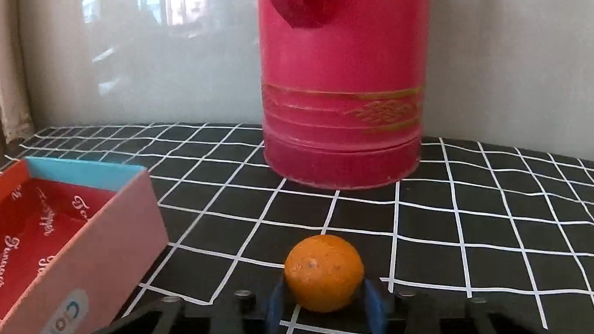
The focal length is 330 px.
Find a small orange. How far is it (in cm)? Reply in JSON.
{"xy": [323, 268], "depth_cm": 14.4}
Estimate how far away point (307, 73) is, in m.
0.220
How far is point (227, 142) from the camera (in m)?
0.335
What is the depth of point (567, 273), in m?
0.171
